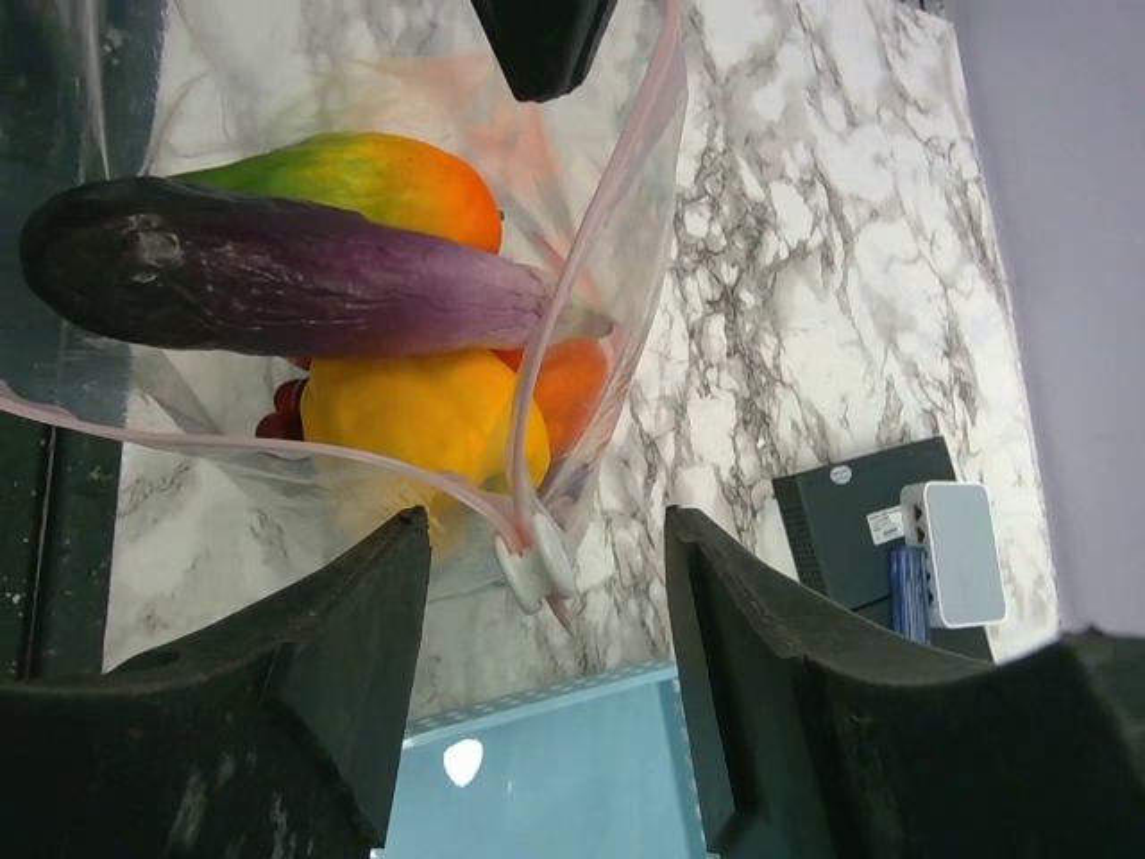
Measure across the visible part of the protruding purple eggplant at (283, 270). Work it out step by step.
Real size ≈ 4.0 cm
Edges: (270, 354), (295, 200)
Size in the image = √((295 − 270)² + (354 − 200)²) = 156 px
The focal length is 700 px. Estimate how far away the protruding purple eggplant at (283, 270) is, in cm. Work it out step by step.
Distance from the camera = focal length × real size / size in the image = 700 × 4.0 / 156 = 17.9 cm
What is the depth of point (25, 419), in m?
0.341
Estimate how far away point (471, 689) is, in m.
0.397
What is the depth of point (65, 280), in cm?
15.3
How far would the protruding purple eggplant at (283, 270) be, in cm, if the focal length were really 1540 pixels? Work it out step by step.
Distance from the camera = focal length × real size / size in the image = 1540 × 4.0 / 156 = 39.5 cm
